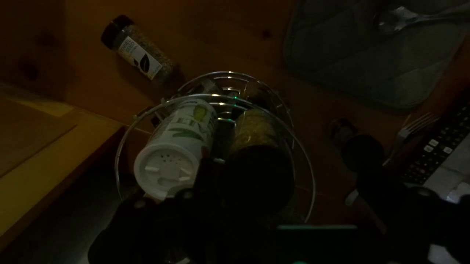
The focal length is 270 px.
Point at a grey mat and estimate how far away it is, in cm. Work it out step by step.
Location: (367, 62)
Opposite edges: (283, 54), (454, 54)
Apparent size = 454 - 283 = 171 px
True size ≈ 21.2 cm
Distance from the camera = focal length × true size / apparent size = 270 × 21.2 / 171 = 33.5 cm
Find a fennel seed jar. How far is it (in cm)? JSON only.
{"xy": [141, 53], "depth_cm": 32.6}
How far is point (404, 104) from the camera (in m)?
0.367
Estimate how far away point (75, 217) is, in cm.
37.1
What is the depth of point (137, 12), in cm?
34.9
